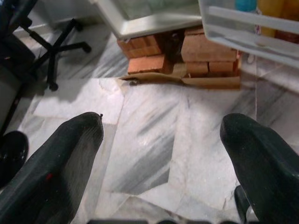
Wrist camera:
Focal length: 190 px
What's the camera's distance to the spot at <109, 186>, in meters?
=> About 0.870m
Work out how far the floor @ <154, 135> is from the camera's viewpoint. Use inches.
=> About 34.7in
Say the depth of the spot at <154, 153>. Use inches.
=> About 33.4in
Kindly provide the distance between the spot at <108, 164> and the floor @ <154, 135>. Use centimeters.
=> About 26.8cm
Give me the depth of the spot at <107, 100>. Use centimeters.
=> About 107.8cm
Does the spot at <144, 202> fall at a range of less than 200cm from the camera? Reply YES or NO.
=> YES
